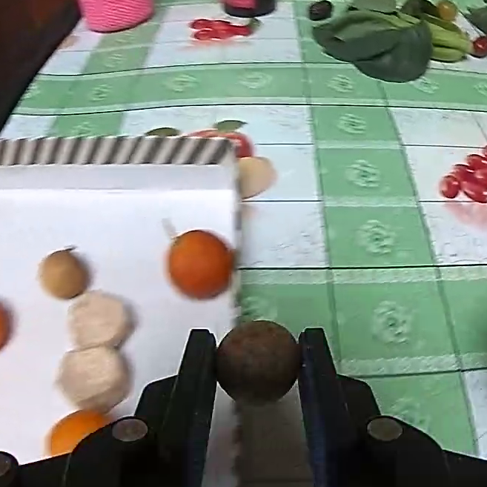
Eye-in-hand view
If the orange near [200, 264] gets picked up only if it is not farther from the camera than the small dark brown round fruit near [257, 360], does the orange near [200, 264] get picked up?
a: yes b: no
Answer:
b
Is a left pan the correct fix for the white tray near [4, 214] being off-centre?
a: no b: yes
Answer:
b
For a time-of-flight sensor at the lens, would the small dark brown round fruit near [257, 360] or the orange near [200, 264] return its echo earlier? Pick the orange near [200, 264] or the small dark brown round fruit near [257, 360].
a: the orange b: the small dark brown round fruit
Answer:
b
